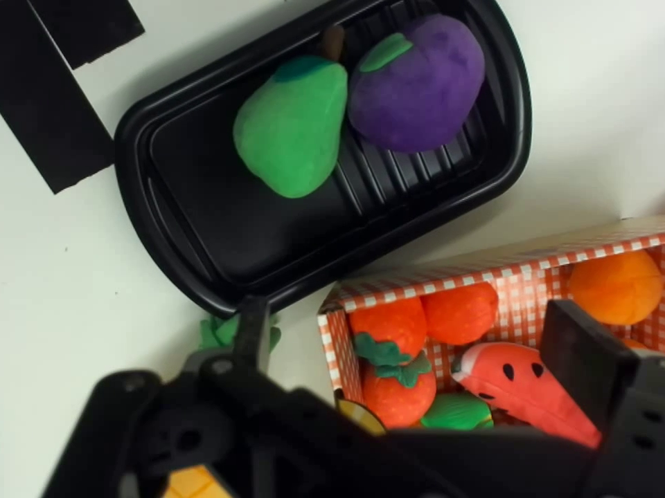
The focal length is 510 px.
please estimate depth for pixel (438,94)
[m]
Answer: 0.275 metres
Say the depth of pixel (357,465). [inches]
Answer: 3.1 inches
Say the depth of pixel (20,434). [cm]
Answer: 35.6 centimetres
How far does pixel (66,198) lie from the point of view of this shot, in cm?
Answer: 32.1 centimetres
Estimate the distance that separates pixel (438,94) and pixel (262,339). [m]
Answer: 0.191 metres
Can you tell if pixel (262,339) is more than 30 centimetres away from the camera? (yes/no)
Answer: no
